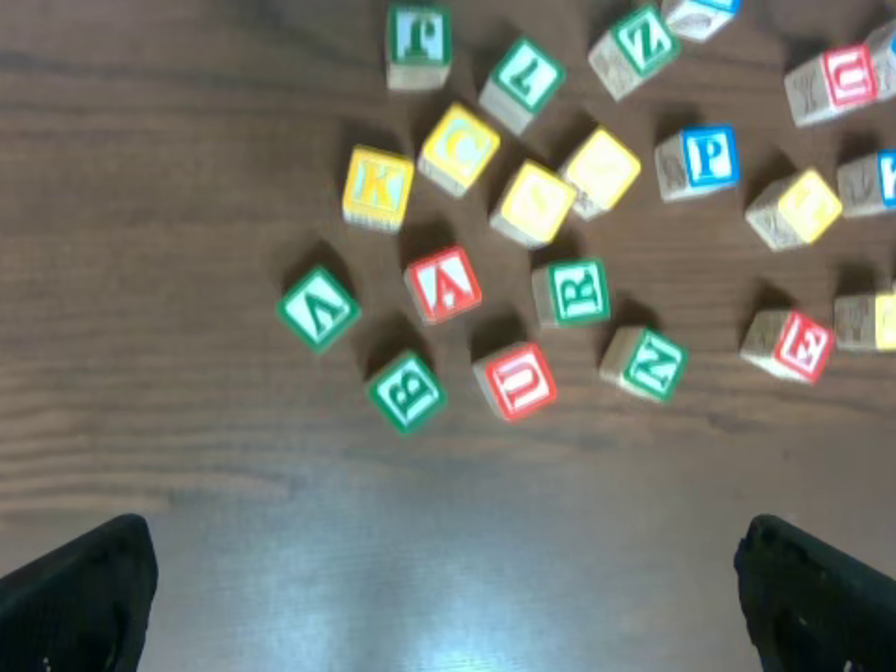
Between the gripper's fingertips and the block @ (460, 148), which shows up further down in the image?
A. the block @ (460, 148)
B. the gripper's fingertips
B
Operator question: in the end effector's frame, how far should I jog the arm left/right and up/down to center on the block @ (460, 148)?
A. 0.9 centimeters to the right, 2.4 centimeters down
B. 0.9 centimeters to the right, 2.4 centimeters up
B
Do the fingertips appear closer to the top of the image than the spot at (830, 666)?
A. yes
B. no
A
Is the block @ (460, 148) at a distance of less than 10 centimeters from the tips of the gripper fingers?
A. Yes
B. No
B
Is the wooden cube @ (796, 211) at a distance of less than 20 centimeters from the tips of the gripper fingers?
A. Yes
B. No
B
